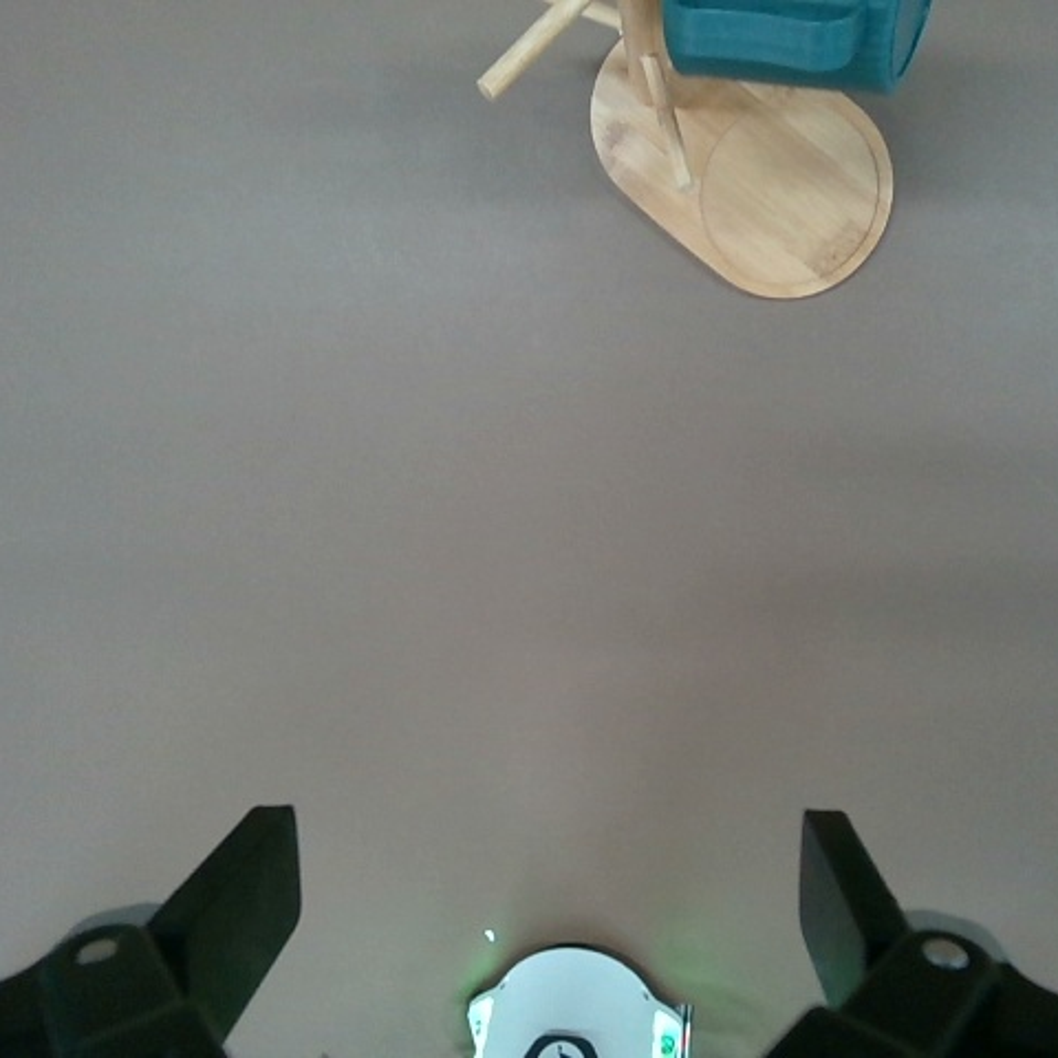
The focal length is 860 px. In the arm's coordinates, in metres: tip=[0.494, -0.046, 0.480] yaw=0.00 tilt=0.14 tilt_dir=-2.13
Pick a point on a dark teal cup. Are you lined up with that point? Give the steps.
Dark teal cup: pixel (847, 45)
Spot straight below the gripper: (636, 488)
Error right in the image ≈ 0.093 m
Error up in the image ≈ 0.212 m
Image right, in the arm's axes = (cos(yaw), sin(yaw)) = (cos(0.00), sin(0.00)) = (1.000, 0.000)
Image up, in the arm's axes = (-sin(yaw), cos(yaw)) = (0.000, 1.000)
Move = error right · image right + error up · image up = 0.093 · (1.000, 0.000) + 0.212 · (0.000, 1.000) = (0.093, 0.212) m
New position = tip + move = (0.494, -0.046) + (0.093, 0.212) = (0.587, 0.166) m
Length of the move = √(0.093² + 0.212²) = 0.232 m
Lined up (within 0.02 m)? 0.232 ≥ 0.02, so no
